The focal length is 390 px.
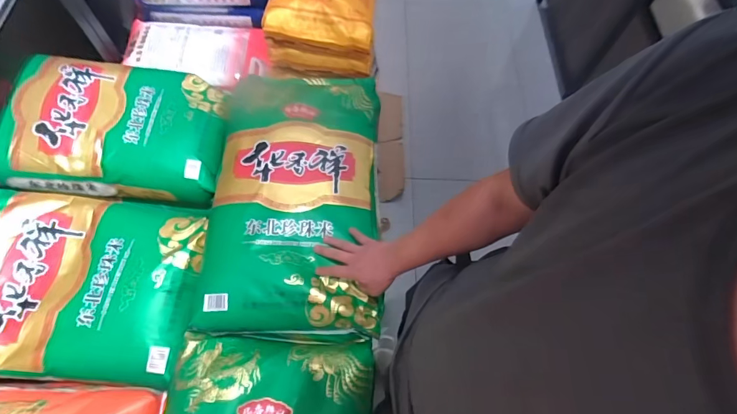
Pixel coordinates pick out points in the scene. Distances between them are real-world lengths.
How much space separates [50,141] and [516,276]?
40.90 inches

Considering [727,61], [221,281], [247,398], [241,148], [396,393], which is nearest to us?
[727,61]

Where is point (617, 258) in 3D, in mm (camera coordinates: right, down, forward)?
(155, 32, 240)

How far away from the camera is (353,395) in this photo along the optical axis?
0.71m

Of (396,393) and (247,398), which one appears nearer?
(396,393)

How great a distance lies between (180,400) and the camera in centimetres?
67.8

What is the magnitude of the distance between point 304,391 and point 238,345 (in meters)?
0.16

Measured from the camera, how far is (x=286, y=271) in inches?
29.73

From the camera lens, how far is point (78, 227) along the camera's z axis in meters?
0.82

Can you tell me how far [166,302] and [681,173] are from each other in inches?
32.60

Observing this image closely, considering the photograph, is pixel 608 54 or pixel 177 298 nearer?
pixel 177 298

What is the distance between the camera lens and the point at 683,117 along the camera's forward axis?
23.2cm

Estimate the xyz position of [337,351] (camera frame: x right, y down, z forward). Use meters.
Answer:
(-0.061, 0.282, 0.752)

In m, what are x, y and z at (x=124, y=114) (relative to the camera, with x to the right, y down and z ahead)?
(-0.598, -0.228, 0.945)

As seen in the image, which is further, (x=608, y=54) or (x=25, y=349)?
(x=608, y=54)

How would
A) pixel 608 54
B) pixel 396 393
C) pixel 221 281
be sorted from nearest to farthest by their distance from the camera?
pixel 396 393, pixel 221 281, pixel 608 54

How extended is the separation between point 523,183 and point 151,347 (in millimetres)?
728

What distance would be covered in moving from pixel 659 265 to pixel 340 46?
950 mm

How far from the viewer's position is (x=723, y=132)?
0.21m

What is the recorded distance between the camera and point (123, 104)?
95.2cm

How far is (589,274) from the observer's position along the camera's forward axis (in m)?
0.26

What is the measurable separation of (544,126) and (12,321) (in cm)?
96.3

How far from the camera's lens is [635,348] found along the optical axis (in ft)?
0.71
